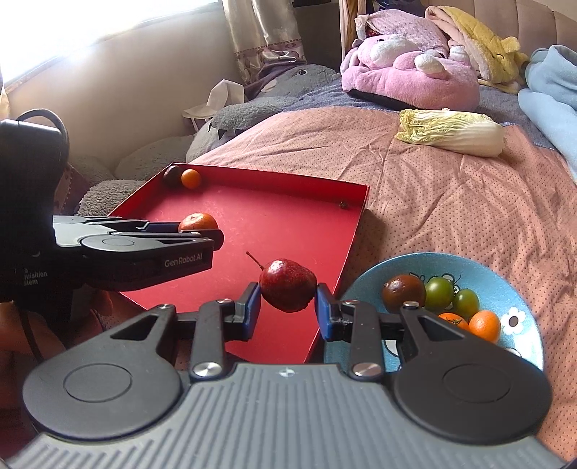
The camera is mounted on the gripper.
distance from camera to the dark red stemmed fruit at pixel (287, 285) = 13.4 cm.
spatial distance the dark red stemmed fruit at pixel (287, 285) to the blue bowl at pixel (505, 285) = 22.9 cm.
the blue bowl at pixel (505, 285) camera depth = 20.1 cm.
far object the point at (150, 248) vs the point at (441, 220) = The point at (441, 220).
